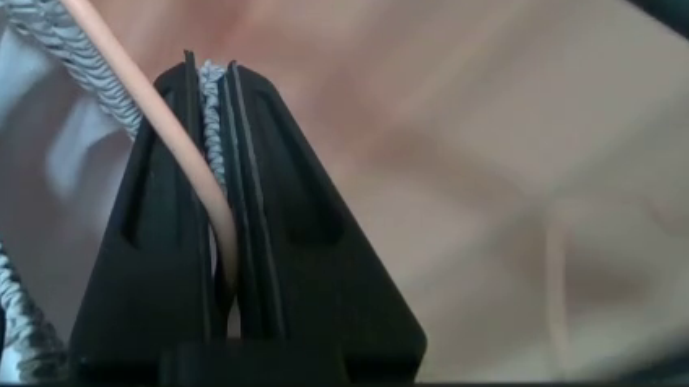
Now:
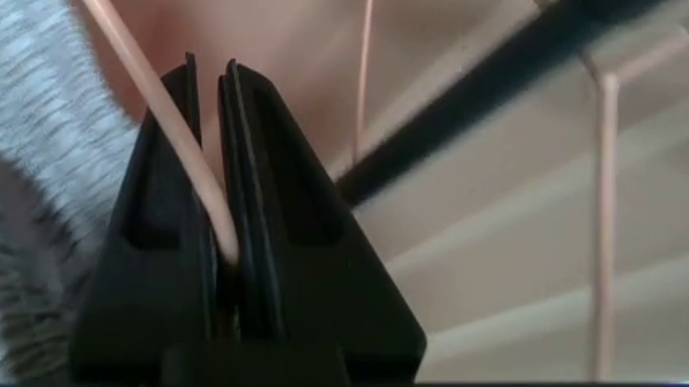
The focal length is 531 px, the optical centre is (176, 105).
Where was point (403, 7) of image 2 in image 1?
[541, 245]
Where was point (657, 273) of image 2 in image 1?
out of view
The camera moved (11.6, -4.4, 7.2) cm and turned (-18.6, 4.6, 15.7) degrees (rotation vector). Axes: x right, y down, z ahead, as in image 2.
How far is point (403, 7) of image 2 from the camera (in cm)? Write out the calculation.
Same point in image 1: (541, 245)
Lens distortion: small
Without the rotation = (541, 245) rotated by (18.6, -4.6, -15.7) degrees = (481, -23)
Disparity in x = 481 - 403 = 78 px
Pixels from centre = 481 - 176 = 305 px
Depth = (focal length * move right - pixels from centre * move ahead) / disparity = (531 * 11.6 - 305 * 7.2) / 78 = (6159.6 - 2196) / 78 = 3963.6 / 78 = 50.8 cm
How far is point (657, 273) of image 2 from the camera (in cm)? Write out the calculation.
Same point in image 1: out of view, so can't triangulate
Depth by eye ~ 67.8 cm
